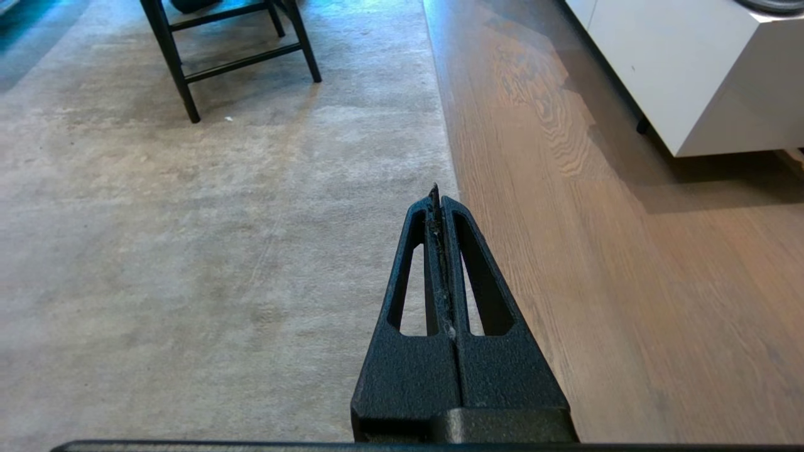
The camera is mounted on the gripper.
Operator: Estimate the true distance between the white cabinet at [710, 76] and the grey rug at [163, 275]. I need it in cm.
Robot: I get 119.1 centimeters.
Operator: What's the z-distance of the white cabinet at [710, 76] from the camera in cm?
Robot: Somewhere near 76.7 centimeters.
